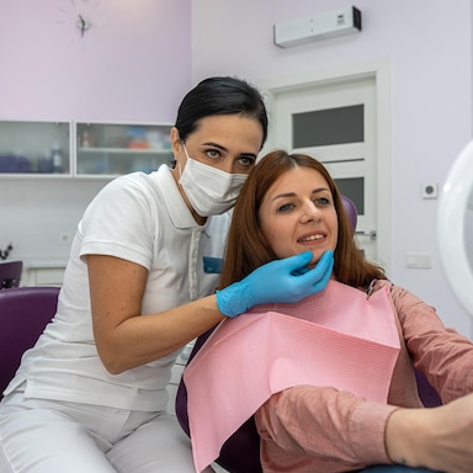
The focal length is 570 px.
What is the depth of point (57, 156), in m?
4.344
